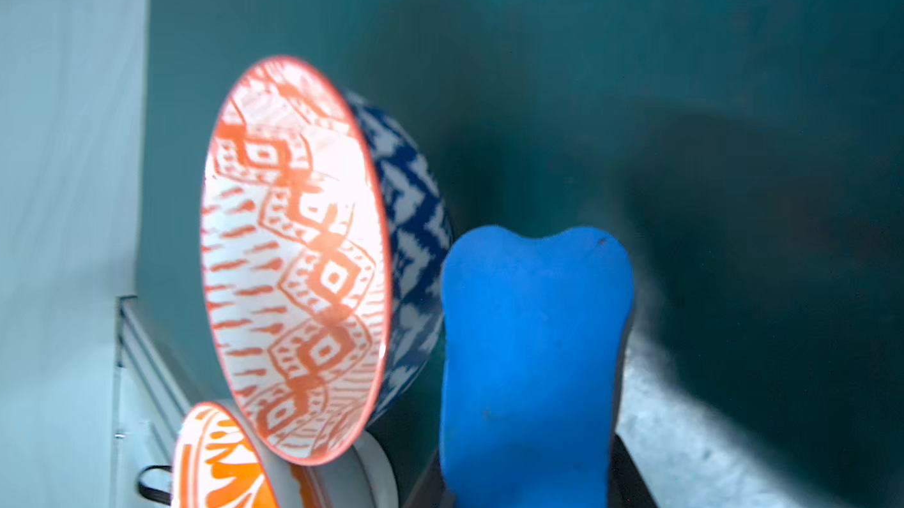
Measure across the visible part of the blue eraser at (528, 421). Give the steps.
Physical size ≈ 3.0 cm
Edge pixels: (441, 420), (613, 422)
Size in pixels = √((613 - 441)² + (422 - 420)²) = 172 px
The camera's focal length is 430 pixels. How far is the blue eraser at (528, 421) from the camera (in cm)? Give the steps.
Distance from the camera = focal length × physical size / size in pixels = 430 × 3.0 / 172 = 7.5 cm
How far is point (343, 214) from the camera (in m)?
0.17
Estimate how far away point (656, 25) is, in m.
0.12
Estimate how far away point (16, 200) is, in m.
0.36
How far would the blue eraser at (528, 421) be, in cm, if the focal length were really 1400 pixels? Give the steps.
Distance from the camera = focal length × physical size / size in pixels = 1400 × 3.0 / 172 = 24.4 cm
